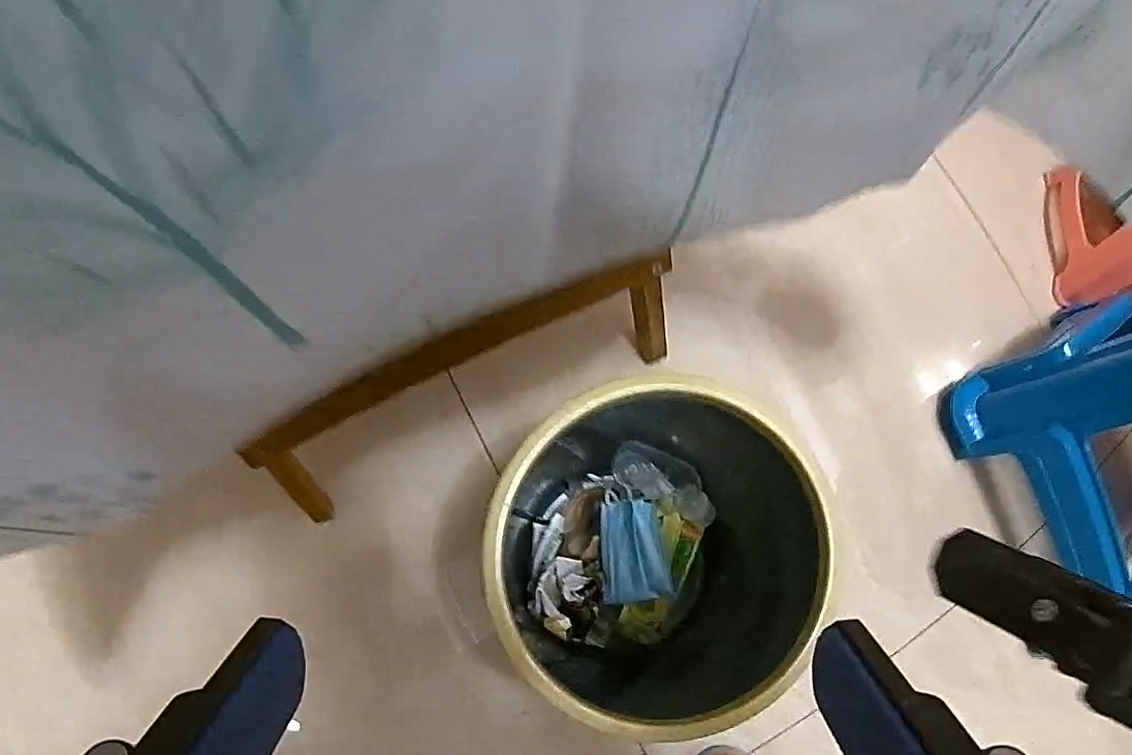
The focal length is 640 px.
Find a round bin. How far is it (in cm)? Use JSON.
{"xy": [762, 569], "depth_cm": 50.2}
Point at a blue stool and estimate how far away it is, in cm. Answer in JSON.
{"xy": [1020, 401], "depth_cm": 56.7}
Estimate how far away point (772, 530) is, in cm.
48.0
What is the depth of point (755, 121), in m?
0.13
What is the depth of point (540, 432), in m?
0.40
